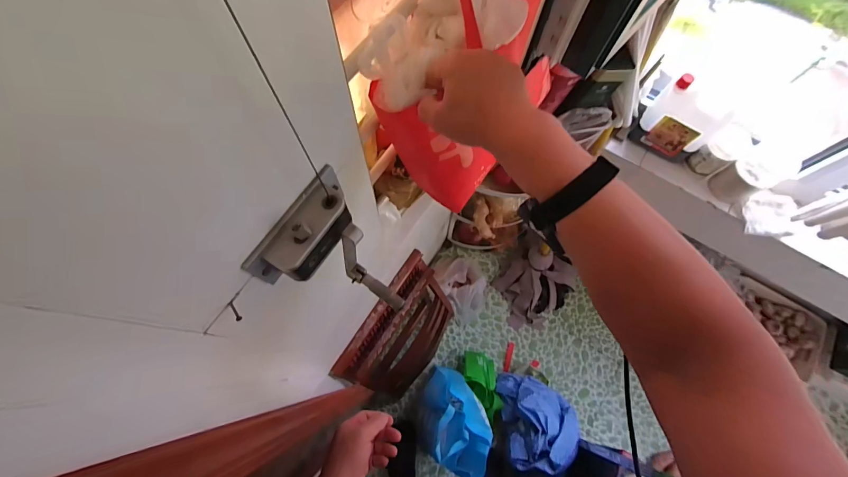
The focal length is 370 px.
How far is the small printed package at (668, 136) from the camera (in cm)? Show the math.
Opposite edges: (642, 140), (700, 133)
True size: about 15.1 cm
Apparent size = sqrt((700 - 642)^2 + (140 - 133)^2) = 58 px
Distance from the camera = focal length * true size / apparent size = 370 * 15.1 / 58 = 96.3 cm
